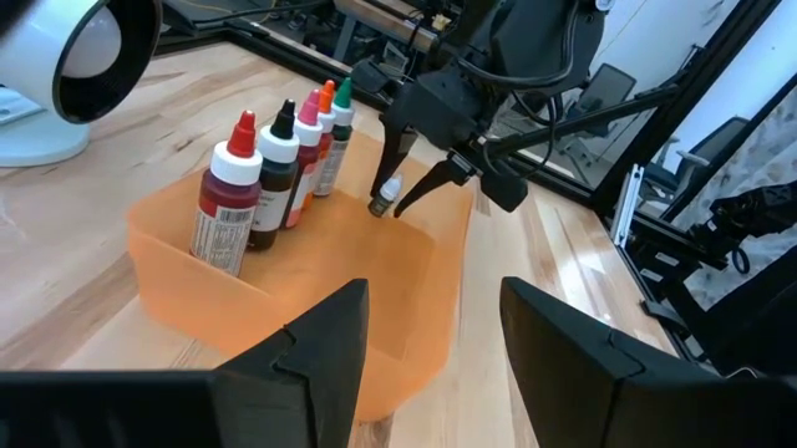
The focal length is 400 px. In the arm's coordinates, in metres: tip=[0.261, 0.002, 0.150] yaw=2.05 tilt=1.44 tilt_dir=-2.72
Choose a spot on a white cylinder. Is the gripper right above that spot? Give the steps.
White cylinder: pixel (47, 26)
Spot straight below the gripper: below the picture
Offset right in the picture ≈ -0.221 m
Offset up in the picture ≈ 0.170 m
Picture right, in the arm's axes = (cos(yaw), sin(yaw)) = (cos(2.05), sin(2.05)) = (-0.461, 0.887)
Picture up, in the arm's axes = (-sin(yaw), cos(yaw)) = (-0.887, -0.461)
Move = offset right × picture right + offset up × picture up = -0.221 × (-0.461, 0.887) + 0.170 × (-0.887, -0.461) = (-0.049, -0.274) m
Target = tip + move = (0.261, 0.002) + (-0.049, -0.274) = (0.212, -0.272) m
Length of the move = √((-0.049)² + (-0.274)²) = 0.278 m
Lined up (within 0.02 m)? 0.278 ≥ 0.02, so no
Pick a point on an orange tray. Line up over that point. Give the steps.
Orange tray: pixel (344, 244)
Spot straight below the gripper: below the picture
Offset right in the picture ≈ -0.009 m
Offset up in the picture ≈ 0.235 m
Picture right, in the arm's axes = (cos(yaw), sin(yaw)) = (cos(2.05), sin(2.05)) = (-0.461, 0.887)
Picture up, in the arm's axes = (-sin(yaw), cos(yaw)) = (-0.887, -0.461)
Move = offset right × picture right + offset up × picture up = -0.009 × (-0.461, 0.887) + 0.235 × (-0.887, -0.461) = (-0.204, -0.116) m
Target = tip + move = (0.261, 0.002) + (-0.204, -0.116) = (0.057, -0.114) m
Length of the move = √((-0.204)² + (-0.116)²) = 0.235 m
Lined up before the move (within 0.02 m)? 0.235 ≥ 0.02, so no
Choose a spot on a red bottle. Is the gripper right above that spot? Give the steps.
Red bottle: pixel (231, 186)
Spot straight below the gripper: below the picture
Offset right in the picture ≈ -0.091 m
Offset up in the picture ≈ 0.130 m
Picture right, in the arm's axes = (cos(yaw), sin(yaw)) = (cos(2.05), sin(2.05)) = (-0.461, 0.887)
Picture up, in the arm's axes = (-sin(yaw), cos(yaw)) = (-0.887, -0.461)
Move = offset right × picture right + offset up × picture up = -0.091 × (-0.461, 0.887) + 0.130 × (-0.887, -0.461) = (-0.073, -0.141) m
Target = tip + move = (0.261, 0.002) + (-0.073, -0.141) = (0.188, -0.139) m
Length of the move = √((-0.073)² + (-0.141)²) = 0.159 m
Lined up (within 0.02 m)? 0.159 ≥ 0.02, so no
